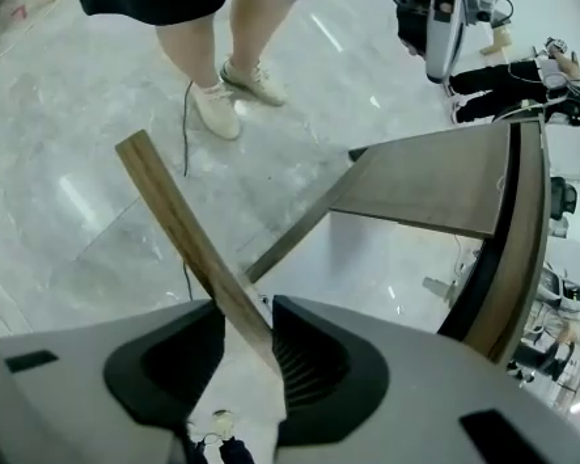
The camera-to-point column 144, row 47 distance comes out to 437 millimetres.
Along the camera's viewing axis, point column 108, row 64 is 391 millimetres out.
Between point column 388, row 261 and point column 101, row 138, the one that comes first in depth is point column 101, row 138.
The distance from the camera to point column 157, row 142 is 566 millimetres.
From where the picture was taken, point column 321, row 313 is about 96 millimetres away.
